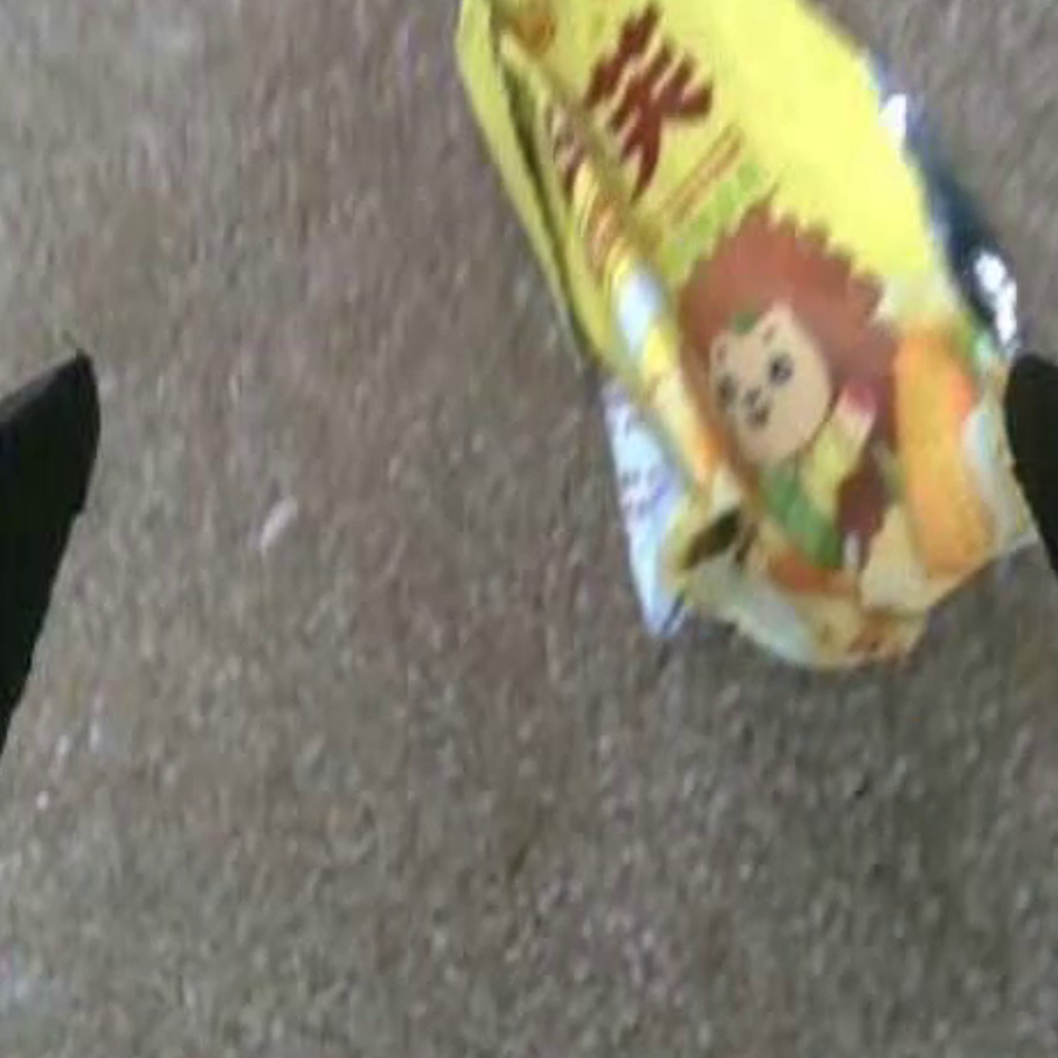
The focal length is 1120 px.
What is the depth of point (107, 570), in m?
0.185
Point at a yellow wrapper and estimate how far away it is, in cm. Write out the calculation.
Position in the image: (720, 187)
Endpoints: (556, 292), (926, 164)
Size in the image = sqrt((926 - 556)**2 + (292 - 164)**2) = 392 px
Physical size ~ 5.6 cm
Distance from the camera = focal length * physical size / size in the image = 1120 * 5.6 / 392 = 16.0 cm
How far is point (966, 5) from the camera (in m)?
0.178
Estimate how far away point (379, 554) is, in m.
0.179
